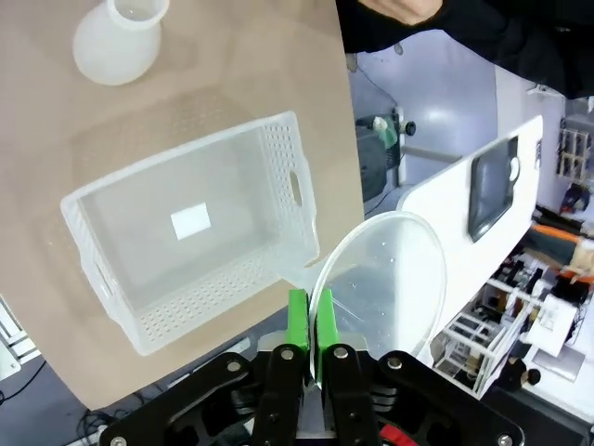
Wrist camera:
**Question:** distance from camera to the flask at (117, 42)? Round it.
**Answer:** 0.24 meters.

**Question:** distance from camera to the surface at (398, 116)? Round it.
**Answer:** 1.94 meters.

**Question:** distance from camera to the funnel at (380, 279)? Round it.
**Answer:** 0.18 meters.

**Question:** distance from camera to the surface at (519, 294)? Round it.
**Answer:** 3.10 meters.

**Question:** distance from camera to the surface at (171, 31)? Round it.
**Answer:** 0.34 meters.

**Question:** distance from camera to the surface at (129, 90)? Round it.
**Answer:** 0.34 meters.

